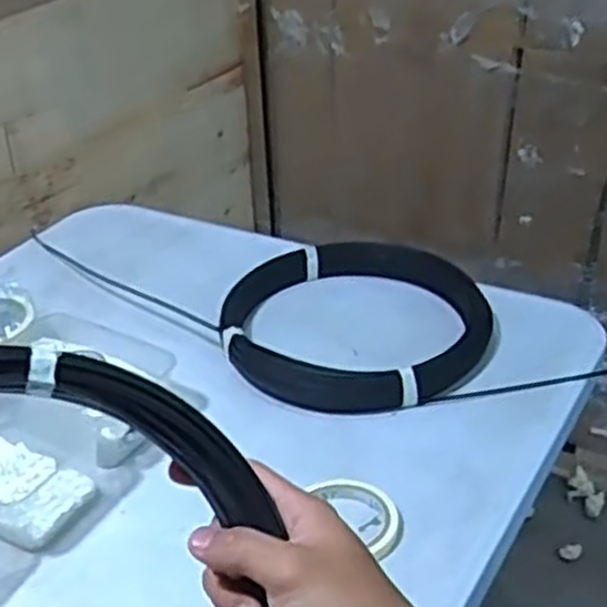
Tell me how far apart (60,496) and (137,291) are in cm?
34.7

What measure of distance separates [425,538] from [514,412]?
171mm

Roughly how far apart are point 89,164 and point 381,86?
0.544m

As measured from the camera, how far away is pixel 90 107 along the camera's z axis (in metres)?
1.390

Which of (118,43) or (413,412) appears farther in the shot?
(118,43)

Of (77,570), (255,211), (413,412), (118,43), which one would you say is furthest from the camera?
(255,211)

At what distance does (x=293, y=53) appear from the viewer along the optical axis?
5.452 ft

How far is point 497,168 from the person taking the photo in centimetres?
155.1

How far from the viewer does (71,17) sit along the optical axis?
4.263 feet

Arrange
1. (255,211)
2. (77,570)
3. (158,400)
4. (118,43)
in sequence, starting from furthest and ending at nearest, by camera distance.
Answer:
(255,211) > (118,43) > (77,570) > (158,400)

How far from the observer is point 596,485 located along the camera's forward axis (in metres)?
1.695

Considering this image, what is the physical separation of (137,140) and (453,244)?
0.616 meters

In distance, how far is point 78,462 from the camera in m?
0.754

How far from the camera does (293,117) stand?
1728 millimetres

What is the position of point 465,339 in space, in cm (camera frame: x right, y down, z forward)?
(17.1, 4.1, 92.1)

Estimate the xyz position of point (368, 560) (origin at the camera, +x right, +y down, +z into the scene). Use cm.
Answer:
(3.2, 12.6, 40.3)

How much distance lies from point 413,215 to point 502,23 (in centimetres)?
38.3

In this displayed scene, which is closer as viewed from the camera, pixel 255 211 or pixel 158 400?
pixel 158 400

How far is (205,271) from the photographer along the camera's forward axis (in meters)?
1.025

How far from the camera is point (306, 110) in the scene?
5.602 ft

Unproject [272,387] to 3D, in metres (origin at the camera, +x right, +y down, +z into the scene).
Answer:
(-0.032, 0.086, 0.852)

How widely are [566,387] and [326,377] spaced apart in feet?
0.740
